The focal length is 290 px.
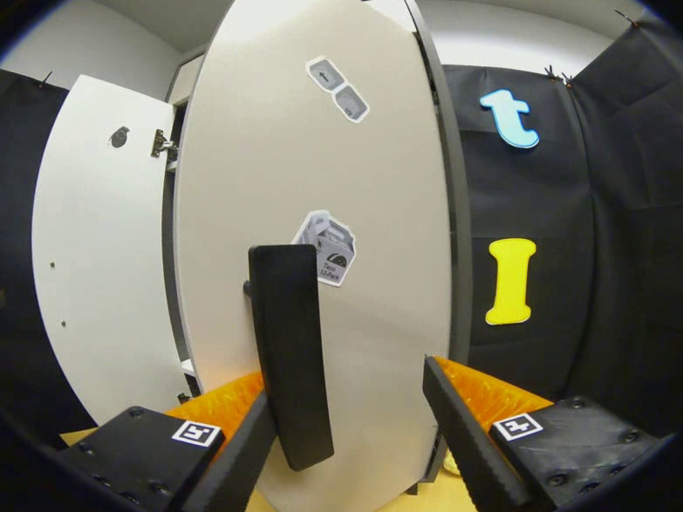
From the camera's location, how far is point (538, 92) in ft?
2.167

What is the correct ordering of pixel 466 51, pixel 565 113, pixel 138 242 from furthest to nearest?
pixel 466 51, pixel 565 113, pixel 138 242

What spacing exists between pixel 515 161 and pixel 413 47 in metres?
0.675

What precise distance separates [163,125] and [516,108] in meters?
1.060

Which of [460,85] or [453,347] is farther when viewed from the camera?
[460,85]

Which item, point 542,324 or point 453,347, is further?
point 542,324

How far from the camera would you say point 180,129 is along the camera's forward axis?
18.40 inches

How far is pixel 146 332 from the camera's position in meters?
0.390

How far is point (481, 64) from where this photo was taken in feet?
2.398

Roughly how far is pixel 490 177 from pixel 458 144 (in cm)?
62.0

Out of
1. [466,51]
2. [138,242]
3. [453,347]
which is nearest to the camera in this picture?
[453,347]

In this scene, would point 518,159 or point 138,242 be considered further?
point 518,159

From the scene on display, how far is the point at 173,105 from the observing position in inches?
16.80

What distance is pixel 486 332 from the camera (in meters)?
0.791

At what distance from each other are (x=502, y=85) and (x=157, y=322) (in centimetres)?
128.9

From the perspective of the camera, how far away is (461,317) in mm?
267

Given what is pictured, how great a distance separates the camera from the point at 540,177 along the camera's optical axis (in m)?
0.699

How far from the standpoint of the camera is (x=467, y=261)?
26.3 centimetres

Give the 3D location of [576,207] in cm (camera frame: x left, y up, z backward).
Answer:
(-78.3, 17.1, -66.6)

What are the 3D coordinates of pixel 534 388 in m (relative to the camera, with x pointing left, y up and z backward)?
(-0.705, -0.578, -0.733)

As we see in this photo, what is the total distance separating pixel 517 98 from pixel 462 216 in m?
0.889

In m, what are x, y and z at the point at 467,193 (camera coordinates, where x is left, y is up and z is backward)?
(-0.130, 0.072, -0.260)

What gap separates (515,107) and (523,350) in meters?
0.963
